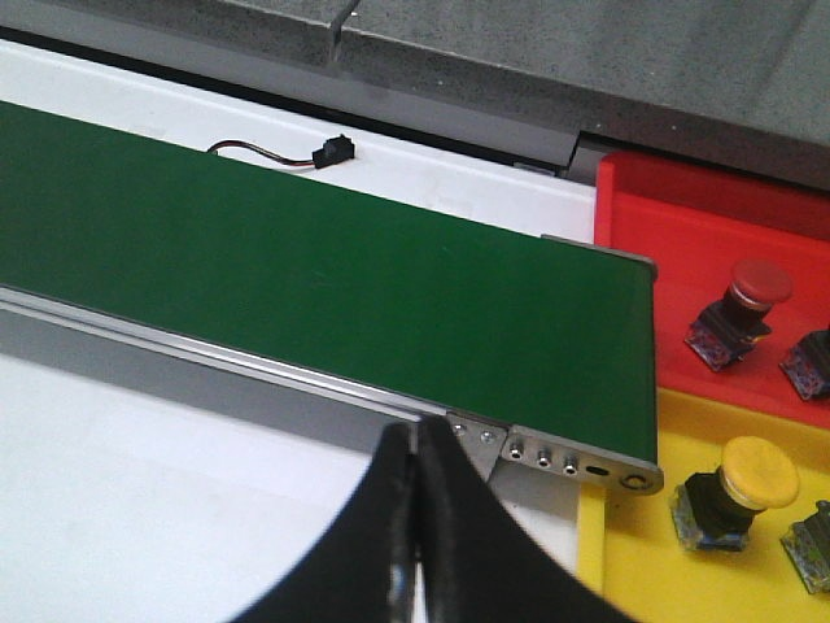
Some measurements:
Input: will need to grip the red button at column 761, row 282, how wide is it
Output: Somewhere near 1.4 in.
